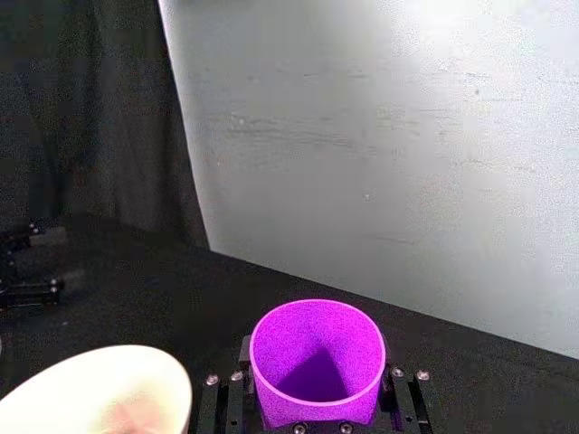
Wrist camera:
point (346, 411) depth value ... 0.12 metres
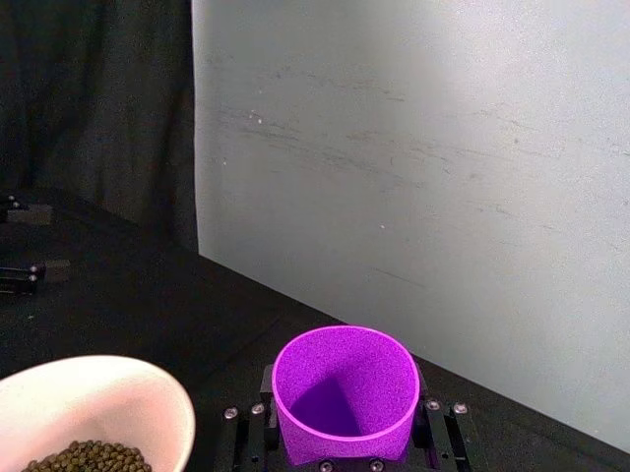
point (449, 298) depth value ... 0.73 metres
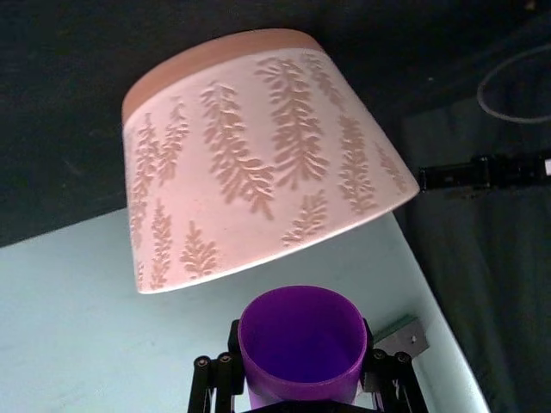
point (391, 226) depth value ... 0.92 metres
